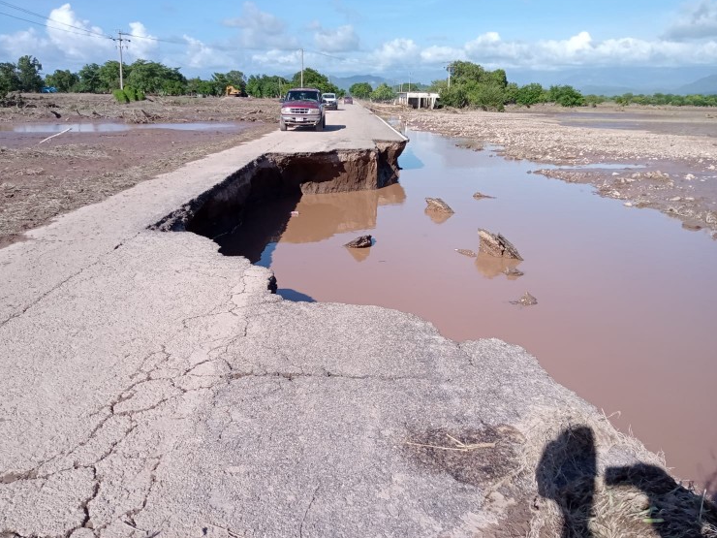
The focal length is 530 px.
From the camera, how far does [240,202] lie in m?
11.7

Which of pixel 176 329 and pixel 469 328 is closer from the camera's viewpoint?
pixel 176 329

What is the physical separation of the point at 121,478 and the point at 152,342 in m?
1.53

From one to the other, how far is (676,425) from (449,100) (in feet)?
247

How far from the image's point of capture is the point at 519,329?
21.9ft

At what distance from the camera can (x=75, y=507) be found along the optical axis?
2490mm

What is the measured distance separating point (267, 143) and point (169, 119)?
79.5 feet

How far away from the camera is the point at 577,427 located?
299 centimetres

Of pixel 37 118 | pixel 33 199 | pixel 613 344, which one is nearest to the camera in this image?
pixel 613 344

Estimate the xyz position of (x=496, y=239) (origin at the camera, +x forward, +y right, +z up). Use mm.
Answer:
(9398, 2448, 513)

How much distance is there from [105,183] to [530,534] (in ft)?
35.0

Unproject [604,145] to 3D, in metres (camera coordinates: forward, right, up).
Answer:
(27.21, 12.55, 6.28)

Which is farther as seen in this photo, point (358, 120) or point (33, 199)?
point (358, 120)

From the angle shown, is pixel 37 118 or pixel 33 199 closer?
pixel 33 199

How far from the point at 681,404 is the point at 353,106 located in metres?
57.9

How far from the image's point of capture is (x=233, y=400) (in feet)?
10.9

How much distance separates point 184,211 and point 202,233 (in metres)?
1.08

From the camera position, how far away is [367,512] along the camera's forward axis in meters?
2.48

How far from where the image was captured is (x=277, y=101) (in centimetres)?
6922

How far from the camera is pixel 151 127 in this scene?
3154 centimetres

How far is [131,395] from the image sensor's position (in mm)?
3374

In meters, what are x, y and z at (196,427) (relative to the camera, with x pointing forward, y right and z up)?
(3.05, -0.94, -0.92)

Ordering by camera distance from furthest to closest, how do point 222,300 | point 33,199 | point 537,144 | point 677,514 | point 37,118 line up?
1. point 37,118
2. point 537,144
3. point 33,199
4. point 222,300
5. point 677,514
